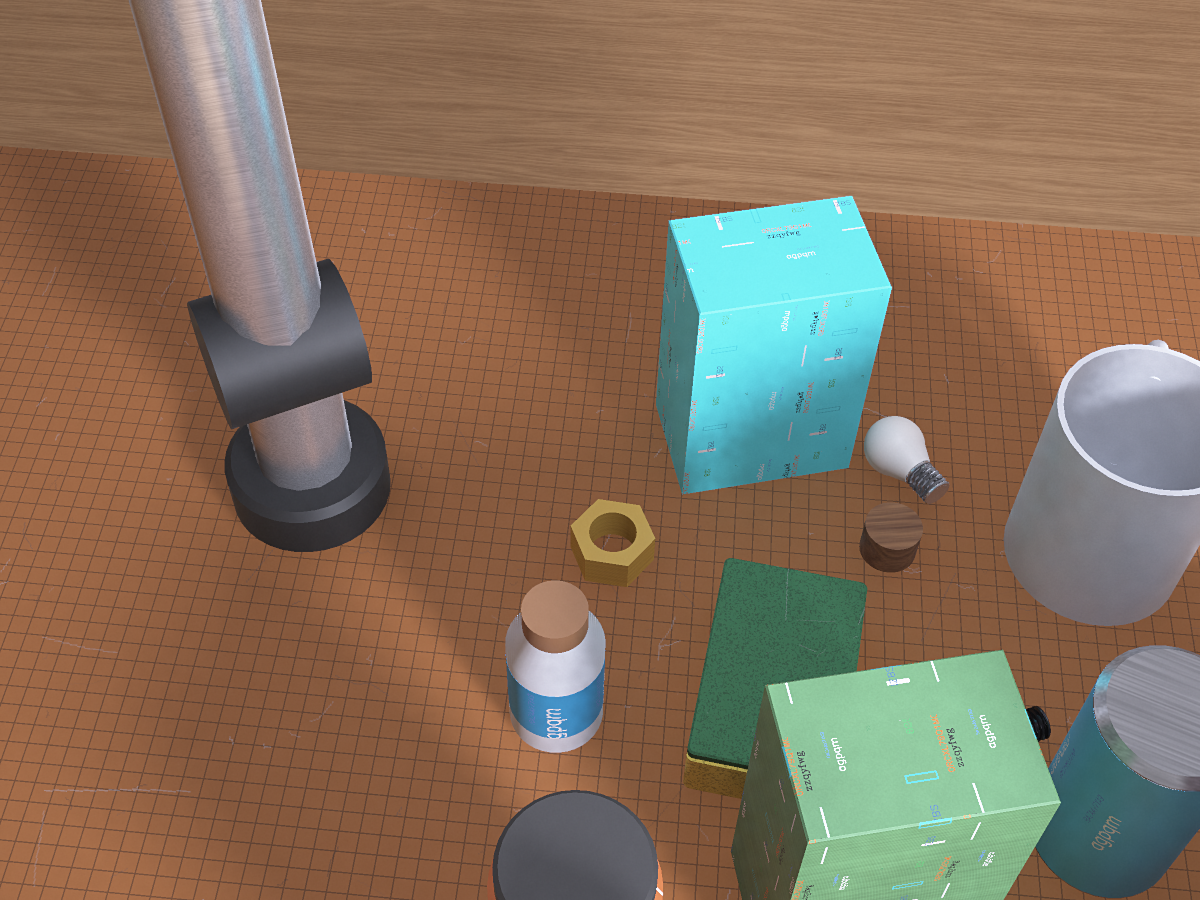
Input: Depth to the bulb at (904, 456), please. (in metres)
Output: 0.831
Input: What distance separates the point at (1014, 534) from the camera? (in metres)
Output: 0.809
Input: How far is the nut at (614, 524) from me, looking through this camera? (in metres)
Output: 0.821
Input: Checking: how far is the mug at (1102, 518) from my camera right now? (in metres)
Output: 0.735
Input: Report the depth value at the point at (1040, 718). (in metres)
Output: 0.742
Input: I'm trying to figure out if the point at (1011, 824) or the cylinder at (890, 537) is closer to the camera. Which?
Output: point at (1011, 824)
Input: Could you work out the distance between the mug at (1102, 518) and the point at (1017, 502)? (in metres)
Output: 0.074
